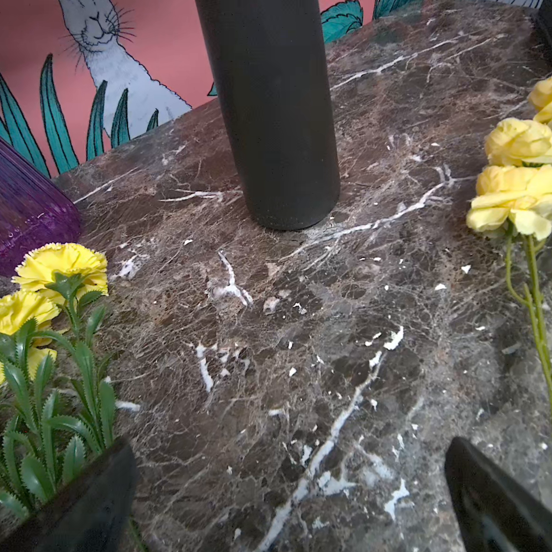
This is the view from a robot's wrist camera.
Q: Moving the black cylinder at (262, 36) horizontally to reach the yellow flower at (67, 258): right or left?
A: left
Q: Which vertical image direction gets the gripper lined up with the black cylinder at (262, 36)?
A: up
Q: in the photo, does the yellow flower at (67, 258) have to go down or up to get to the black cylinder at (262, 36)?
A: up
